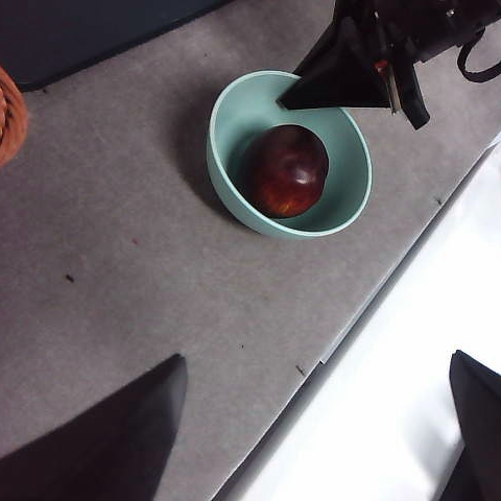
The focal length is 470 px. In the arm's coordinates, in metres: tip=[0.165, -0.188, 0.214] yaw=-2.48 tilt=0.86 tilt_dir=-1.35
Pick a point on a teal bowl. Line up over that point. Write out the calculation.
Teal bowl: pixel (245, 110)
Where the gripper would land: (178, 414)
Gap right in the picture ≈ 0.017 m
Gap up in the picture ≈ 0.203 m
Picture right, in the arm's axes = (cos(yaw), sin(yaw)) = (cos(-2.48), sin(-2.48)) = (-0.789, -0.614)
Picture up, in the arm's axes = (-sin(yaw), cos(yaw)) = (0.614, -0.789)
Move = gap right * picture right + gap up * picture up = 0.017 * (-0.789, -0.614) + 0.203 * (0.614, -0.789) = (0.111, -0.171) m
Target = tip + move = (0.165, -0.188) + (0.111, -0.171) = (0.276, -0.359) m
Length of the move = sqrt(0.111^2 + (-0.171)^2) = 0.204 m
Already lined up (within 0.02 m)? 0.204 >= 0.02, so no
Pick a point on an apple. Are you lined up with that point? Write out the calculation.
Apple: pixel (285, 162)
Where the gripper would land: (178, 414)
Gap right in the picture ≈ 0.039 m
Gap up in the picture ≈ 0.151 m
Picture right, in the arm's axes = (cos(yaw), sin(yaw)) = (cos(-2.48), sin(-2.48)) = (-0.789, -0.614)
Picture up, in the arm's axes = (-sin(yaw), cos(yaw)) = (0.614, -0.789)
Move = gap right * picture right + gap up * picture up = 0.039 * (-0.789, -0.614) + 0.151 * (0.614, -0.789) = (0.062, -0.143) m
Target = tip + move = (0.165, -0.188) + (0.062, -0.143) = (0.227, -0.331) m
Length of the move = sqrt(0.062^2 + (-0.143)^2) = 0.156 m
Lined up (within 0.02 m)? 0.156 >= 0.02, so no
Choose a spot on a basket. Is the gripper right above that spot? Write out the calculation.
Basket: pixel (2, 109)
Where the gripper would land: (178, 414)
Gap right in the picture ≈ -0.111 m
Gap up in the picture ≈ 0.129 m
Picture right, in the arm's axes = (cos(yaw), sin(yaw)) = (cos(-2.48), sin(-2.48)) = (-0.789, -0.614)
Picture up, in the arm's axes = (-sin(yaw), cos(yaw)) = (0.614, -0.789)
Move = gap right * picture right + gap up * picture up = -0.111 * (-0.789, -0.614) + 0.129 * (0.614, -0.789) = (0.167, -0.034) m
Target = tip + move = (0.165, -0.188) + (0.167, -0.034) = (0.332, -0.222) m
Length of the move = sqrt(0.167^2 + (-0.034)^2) = 0.170 m
Lined up (within 0.02 m)? 0.170 >= 0.02, so no
